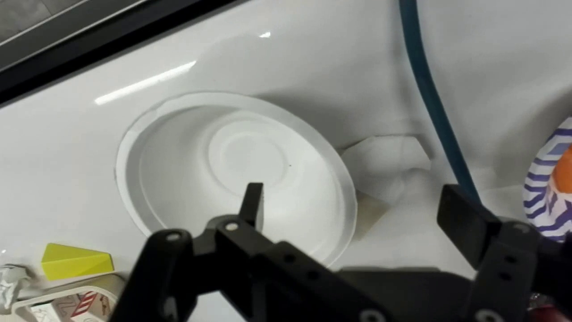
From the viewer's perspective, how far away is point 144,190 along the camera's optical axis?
235 millimetres

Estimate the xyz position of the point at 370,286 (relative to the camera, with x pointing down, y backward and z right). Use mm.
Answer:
(34, -89, 22)

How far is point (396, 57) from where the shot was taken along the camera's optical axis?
19.6 cm

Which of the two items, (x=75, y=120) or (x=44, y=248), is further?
(x=44, y=248)

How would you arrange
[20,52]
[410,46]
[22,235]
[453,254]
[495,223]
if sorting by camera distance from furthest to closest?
[22,235] > [453,254] > [20,52] > [410,46] > [495,223]

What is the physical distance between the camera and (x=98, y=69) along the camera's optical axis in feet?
0.718

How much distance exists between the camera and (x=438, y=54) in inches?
7.62

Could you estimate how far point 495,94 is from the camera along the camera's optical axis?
0.204 meters

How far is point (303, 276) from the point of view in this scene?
8.4 centimetres

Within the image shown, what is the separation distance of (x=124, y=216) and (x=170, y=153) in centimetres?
10.8

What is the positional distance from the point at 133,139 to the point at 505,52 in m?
0.227

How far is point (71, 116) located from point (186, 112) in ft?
0.338

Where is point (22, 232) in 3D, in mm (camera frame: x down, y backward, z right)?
(71, -330, -267)

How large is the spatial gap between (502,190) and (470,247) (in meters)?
0.140

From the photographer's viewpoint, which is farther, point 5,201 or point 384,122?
point 5,201

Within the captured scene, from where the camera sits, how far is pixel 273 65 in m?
0.206

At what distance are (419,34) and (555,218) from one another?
156mm

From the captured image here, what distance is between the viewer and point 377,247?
0.291 meters

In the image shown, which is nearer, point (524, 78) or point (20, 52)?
point (524, 78)

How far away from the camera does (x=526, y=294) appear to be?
78 mm

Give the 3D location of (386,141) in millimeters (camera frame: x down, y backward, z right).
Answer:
(-14, -223, 67)

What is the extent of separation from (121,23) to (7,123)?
0.141 m

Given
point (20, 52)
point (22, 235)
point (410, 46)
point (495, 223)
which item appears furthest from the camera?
point (22, 235)
